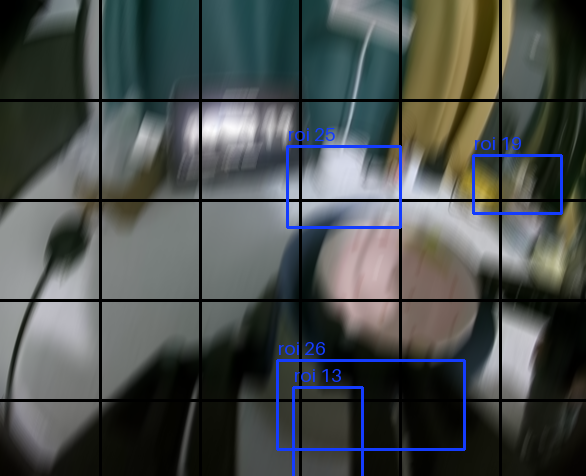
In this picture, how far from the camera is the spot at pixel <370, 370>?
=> It's about 5.8 centimeters away.
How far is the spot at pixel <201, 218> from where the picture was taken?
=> Roughly 30.6 centimeters from the viewpoint.
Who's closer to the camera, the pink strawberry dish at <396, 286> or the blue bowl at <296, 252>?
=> The blue bowl is in front.
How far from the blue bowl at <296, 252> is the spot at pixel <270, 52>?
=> Approximately 42.3 centimeters.
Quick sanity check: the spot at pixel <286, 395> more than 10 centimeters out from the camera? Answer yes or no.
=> Yes
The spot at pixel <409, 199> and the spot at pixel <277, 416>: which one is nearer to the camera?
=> The spot at pixel <277, 416>.
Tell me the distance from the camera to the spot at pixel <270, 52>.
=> 33.5 centimeters, roughly.
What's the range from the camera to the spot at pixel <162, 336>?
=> Roughly 17.6 centimeters from the viewpoint.
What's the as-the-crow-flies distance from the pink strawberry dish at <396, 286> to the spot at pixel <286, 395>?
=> The distance is about 13.1 centimeters.
